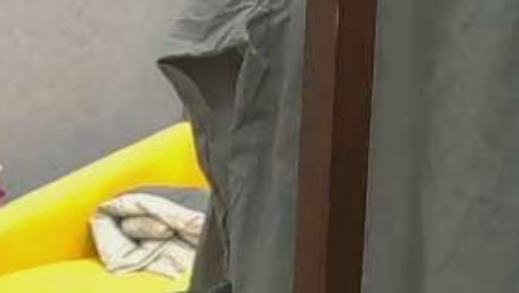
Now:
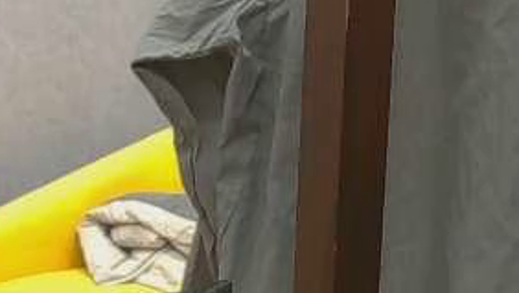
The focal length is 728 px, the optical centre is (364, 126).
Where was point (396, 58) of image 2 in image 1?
[381, 56]
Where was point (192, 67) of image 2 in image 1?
[208, 63]
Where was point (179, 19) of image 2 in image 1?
[196, 22]
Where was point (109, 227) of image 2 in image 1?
[120, 219]
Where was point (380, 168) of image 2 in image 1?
[366, 145]
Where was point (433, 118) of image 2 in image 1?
[410, 106]
